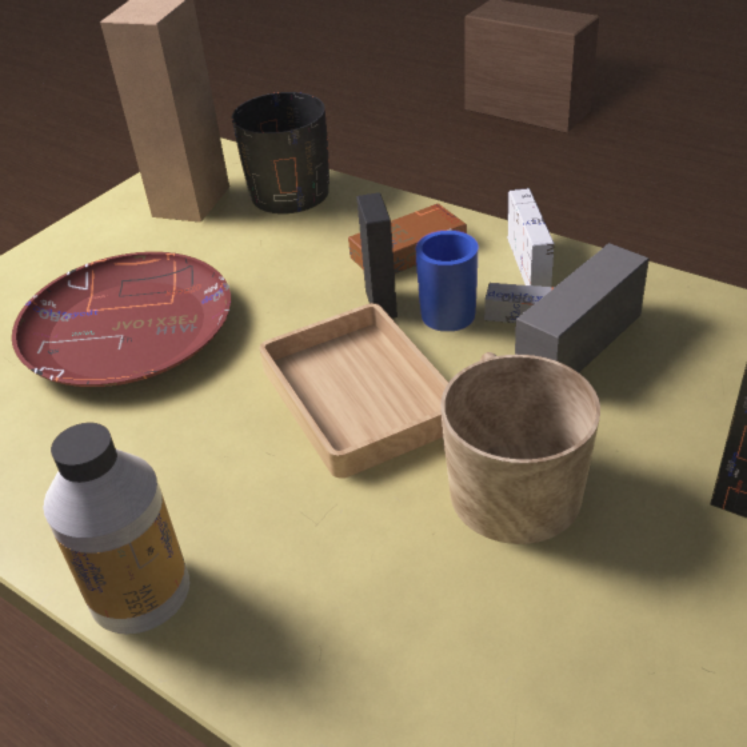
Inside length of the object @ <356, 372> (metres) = 0.13
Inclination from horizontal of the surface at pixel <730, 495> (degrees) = 90
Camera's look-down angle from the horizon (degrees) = 41
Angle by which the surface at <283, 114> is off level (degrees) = 89
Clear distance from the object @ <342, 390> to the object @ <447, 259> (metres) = 0.03
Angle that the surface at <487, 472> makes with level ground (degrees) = 87
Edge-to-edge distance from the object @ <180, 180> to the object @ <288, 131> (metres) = 0.02
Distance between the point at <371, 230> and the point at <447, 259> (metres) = 0.07
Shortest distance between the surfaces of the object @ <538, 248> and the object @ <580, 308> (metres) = 0.04
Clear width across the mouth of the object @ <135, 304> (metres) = 0.16
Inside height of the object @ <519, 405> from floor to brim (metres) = 0.07
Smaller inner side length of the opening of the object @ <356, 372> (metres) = 0.09
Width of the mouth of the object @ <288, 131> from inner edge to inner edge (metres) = 0.08
